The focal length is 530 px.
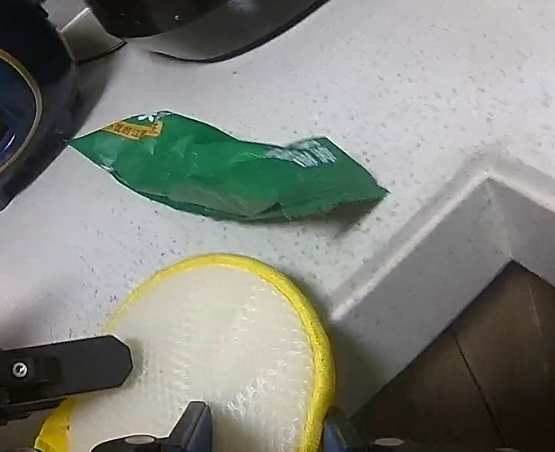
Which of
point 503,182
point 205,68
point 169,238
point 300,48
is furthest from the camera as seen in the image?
point 205,68

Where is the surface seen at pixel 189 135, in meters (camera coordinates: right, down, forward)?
(-0.043, -0.046, 0.267)

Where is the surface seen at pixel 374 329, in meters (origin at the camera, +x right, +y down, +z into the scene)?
(0.035, 0.037, 0.194)

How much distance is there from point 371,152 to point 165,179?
108 mm

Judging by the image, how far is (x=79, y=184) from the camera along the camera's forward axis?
1.300ft

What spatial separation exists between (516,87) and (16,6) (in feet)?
1.38

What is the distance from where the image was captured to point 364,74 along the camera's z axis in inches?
11.10

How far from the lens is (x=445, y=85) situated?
0.24 metres

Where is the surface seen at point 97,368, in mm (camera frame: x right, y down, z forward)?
(-62, 47, 174)

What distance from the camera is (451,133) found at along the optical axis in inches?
8.58

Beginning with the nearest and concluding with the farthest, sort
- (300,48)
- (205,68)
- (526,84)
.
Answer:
1. (526,84)
2. (300,48)
3. (205,68)

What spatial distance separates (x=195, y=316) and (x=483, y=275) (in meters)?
0.12

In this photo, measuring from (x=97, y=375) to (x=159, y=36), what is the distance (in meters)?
0.29

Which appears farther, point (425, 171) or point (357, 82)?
point (357, 82)

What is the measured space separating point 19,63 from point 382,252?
36.7cm

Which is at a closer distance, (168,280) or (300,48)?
(168,280)

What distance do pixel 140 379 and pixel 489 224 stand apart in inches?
5.47

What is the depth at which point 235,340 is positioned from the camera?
161 millimetres

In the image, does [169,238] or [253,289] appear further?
[169,238]

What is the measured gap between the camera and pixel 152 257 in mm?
275

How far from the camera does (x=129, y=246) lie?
0.29 meters

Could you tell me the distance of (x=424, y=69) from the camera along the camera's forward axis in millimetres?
258

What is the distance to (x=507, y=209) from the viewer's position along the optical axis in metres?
0.19
